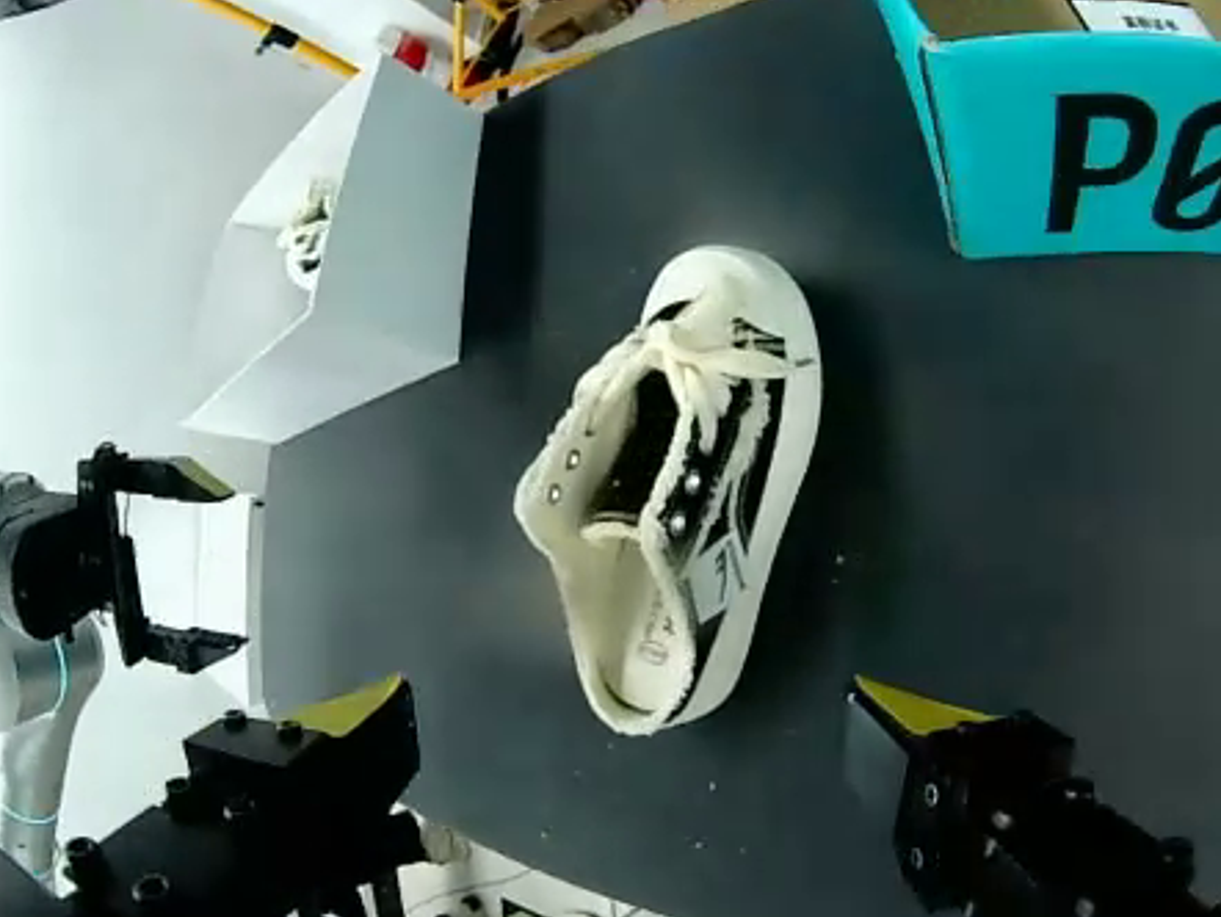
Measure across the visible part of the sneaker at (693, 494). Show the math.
True size ≈ 12.2 cm
Opposite edges: (545, 446), (782, 523)
Size in pixels = √((782 - 545)² + (523 - 446)²) = 249 px
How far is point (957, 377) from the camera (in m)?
0.255
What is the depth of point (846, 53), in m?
0.296
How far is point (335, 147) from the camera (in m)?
0.491
